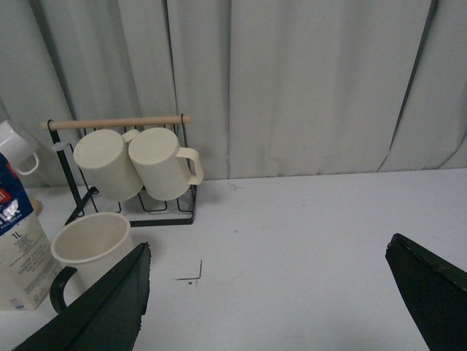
Query: The gripper needs to line up with the cup near [157, 156]; what side-to-side move does that take?
a) left by 12cm
b) right by 12cm
Result: a)
Query: The gripper needs to line up with the small white mug near [96, 240]; what side-to-side move does that take?
a) left by 21cm
b) right by 21cm
Result: a)
Query: Forward gap along the approach axis between gripper tips and the small white mug near [96, 240]?
a) 37cm
b) 15cm
c) 24cm
Result: c)
Query: With 70cm more along my pointing direction, would I still be short of the cup near [157, 156]?
a) Yes
b) No
Result: b)
